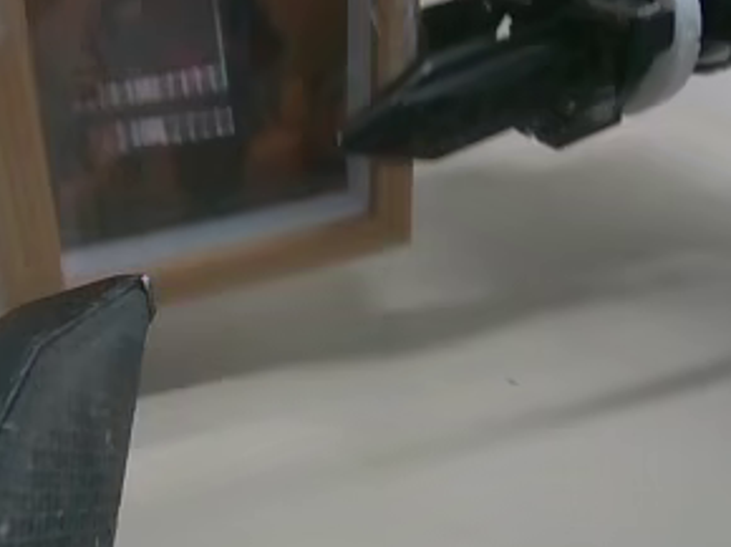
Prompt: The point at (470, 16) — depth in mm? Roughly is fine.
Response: 294

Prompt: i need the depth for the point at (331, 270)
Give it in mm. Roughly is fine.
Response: 300

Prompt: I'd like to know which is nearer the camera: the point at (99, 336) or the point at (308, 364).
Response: point at (99, 336)

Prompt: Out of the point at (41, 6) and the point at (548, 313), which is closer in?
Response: point at (41, 6)

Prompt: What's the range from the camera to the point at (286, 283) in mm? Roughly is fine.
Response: 293

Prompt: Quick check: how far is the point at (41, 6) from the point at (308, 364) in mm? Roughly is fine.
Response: 118

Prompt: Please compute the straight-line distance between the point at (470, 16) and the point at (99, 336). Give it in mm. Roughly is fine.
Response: 230

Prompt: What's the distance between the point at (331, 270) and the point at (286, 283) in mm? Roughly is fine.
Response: 15

